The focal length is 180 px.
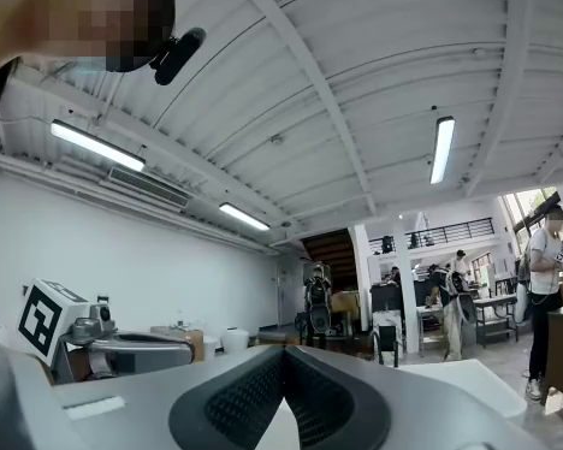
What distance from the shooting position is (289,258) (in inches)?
235.62

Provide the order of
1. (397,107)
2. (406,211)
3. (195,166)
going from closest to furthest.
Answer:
(397,107) < (195,166) < (406,211)

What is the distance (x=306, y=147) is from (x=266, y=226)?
1.702 meters

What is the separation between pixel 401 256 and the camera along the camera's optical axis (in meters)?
2.902

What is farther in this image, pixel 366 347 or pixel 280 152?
pixel 366 347

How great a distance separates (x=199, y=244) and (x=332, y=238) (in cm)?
305.2

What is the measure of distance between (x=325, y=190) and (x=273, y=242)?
2.029 meters

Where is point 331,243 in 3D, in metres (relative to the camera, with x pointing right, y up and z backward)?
(1.257, -0.456, -4.463)

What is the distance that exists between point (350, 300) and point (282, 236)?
219.8 cm

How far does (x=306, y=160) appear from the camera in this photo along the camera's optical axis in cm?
236.8

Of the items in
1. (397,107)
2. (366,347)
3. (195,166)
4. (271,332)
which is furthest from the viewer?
(271,332)

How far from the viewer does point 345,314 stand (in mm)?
2762

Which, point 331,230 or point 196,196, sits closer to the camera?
point 196,196

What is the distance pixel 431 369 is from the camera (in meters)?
0.727

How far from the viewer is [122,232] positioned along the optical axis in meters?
2.411

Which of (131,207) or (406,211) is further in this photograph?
(406,211)

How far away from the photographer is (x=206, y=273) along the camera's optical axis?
11.559ft

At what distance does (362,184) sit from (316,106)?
136.7 centimetres

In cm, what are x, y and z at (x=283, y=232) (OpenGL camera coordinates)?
(4.3, -18.9, -443.5)

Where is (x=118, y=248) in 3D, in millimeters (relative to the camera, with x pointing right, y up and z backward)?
(-2567, -285, -2305)

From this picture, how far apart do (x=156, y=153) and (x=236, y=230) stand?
8.412ft

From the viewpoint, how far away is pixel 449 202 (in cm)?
264.1

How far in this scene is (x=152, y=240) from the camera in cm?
280.9
